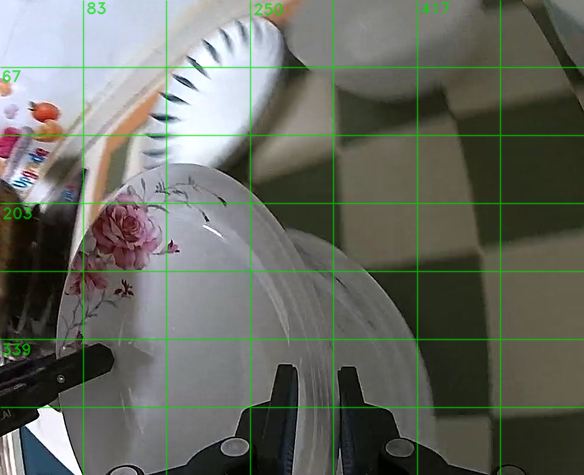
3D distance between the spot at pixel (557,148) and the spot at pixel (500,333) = 90 mm
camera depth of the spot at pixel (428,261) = 160 mm
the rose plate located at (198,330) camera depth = 158 mm
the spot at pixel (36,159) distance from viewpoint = 611 mm
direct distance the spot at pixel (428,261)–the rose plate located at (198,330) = 110 mm
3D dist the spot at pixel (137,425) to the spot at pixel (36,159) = 680 mm
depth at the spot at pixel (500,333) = 130 mm
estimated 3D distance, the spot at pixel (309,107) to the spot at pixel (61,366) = 222 mm
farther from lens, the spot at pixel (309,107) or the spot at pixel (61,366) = The spot at pixel (309,107)
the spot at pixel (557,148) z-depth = 131 mm
